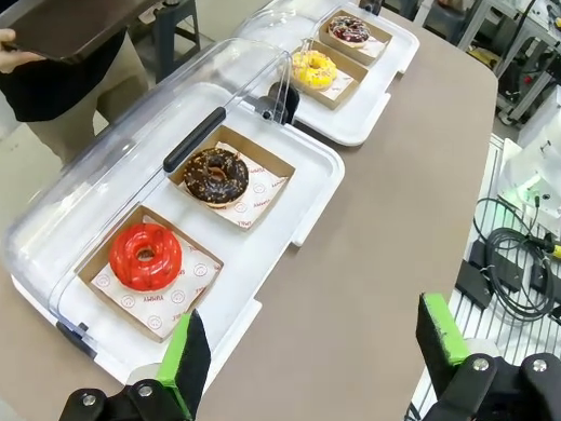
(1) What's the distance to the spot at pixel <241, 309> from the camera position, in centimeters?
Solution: 47.2 cm
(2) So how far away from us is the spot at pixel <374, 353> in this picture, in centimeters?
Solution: 49.9 cm
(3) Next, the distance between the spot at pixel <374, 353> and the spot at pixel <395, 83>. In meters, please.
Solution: 0.557 m
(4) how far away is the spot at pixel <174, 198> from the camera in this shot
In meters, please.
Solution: 0.546 m
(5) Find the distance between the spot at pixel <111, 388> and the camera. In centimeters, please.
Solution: 41.3 cm
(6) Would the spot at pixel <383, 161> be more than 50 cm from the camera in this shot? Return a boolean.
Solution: True
